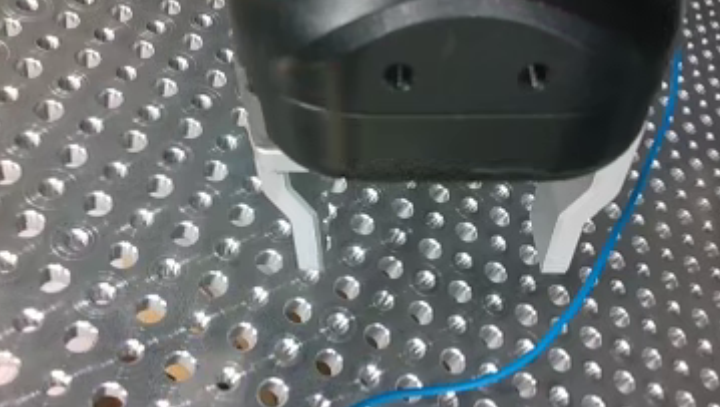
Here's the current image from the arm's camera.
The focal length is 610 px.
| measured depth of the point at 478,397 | 20.2 cm |
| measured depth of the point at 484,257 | 23.8 cm |
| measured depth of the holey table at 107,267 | 18.8 cm |
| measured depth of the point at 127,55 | 23.6 cm |
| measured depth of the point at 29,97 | 21.2 cm |
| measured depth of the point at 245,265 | 20.2 cm |
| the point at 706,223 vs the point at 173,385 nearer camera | the point at 173,385 |
